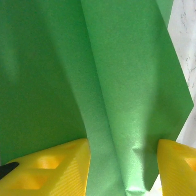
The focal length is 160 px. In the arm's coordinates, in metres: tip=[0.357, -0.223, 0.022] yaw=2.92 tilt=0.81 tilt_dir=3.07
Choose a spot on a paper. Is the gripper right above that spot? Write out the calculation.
Paper: pixel (126, 81)
Where the gripper would land: (107, 136)
Error right in the image ≈ 0.007 m
Error up in the image ≈ 0.038 m
Image right, in the arm's axes = (cos(yaw), sin(yaw)) = (cos(2.92), sin(2.92)) = (-0.976, 0.220)
Image up, in the arm's axes = (-sin(yaw), cos(yaw)) = (-0.220, -0.976)
Move = error right × image right + error up × image up = 0.007 × (-0.976, 0.220) + 0.038 × (-0.220, -0.976) = (-0.015, -0.036) m
Goal = tip + move = (0.357, -0.223) + (-0.015, -0.036) = (0.342, -0.259) m
Distance to move = √((-0.015)² + (-0.036)²) = 0.039 m
Lined up (within 0.02 m)? 0.039 ≥ 0.02, so no
